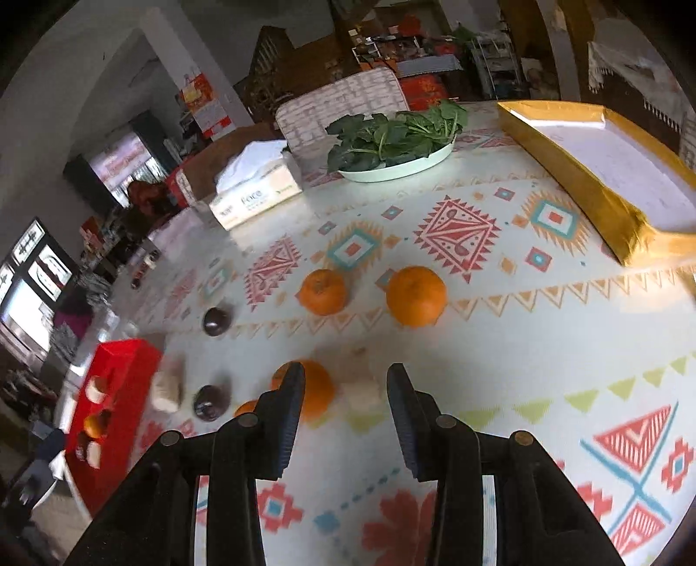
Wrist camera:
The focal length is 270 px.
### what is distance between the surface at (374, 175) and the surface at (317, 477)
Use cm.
Close to 29.4 cm.

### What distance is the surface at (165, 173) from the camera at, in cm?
The depth is 464.6 cm.

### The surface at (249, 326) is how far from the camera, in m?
I'd say 0.226 m.

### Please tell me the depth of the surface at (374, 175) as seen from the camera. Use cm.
It's 28.3 cm away.

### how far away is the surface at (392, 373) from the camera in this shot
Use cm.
Close to 10.7 cm.

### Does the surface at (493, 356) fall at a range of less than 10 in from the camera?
yes

